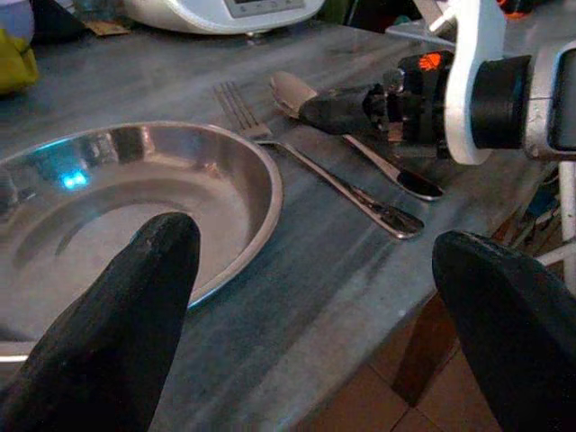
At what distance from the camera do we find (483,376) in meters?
0.078

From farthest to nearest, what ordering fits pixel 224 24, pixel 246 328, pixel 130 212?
pixel 224 24 → pixel 130 212 → pixel 246 328

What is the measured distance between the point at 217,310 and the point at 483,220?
15.2 cm

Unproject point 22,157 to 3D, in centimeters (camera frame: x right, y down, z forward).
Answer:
(-14.6, -3.1, 19.7)

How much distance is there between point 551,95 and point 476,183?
0.250 ft

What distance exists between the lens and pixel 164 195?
0.212 meters

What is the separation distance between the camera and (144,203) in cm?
20.8

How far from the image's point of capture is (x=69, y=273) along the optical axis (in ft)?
0.560

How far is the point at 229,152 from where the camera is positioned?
0.715 feet

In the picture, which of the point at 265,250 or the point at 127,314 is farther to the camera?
the point at 265,250

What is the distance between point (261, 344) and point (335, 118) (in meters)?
0.154

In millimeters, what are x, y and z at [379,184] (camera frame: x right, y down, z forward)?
(55, -19, 227)

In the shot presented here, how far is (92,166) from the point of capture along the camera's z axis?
0.217 m

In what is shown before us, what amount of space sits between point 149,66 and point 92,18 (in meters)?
0.230

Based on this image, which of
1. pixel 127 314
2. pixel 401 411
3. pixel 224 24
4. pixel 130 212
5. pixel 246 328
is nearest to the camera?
pixel 127 314

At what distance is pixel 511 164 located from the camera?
24.6 cm

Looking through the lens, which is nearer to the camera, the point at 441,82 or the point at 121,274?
the point at 121,274

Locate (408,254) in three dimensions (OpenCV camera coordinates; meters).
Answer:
(0.059, 0.020, 0.183)

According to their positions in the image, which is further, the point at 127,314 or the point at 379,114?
the point at 379,114

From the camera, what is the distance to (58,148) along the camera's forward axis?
20.9 cm

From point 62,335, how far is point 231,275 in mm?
81

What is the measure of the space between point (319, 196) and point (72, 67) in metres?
0.371

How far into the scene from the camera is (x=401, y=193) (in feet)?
0.721
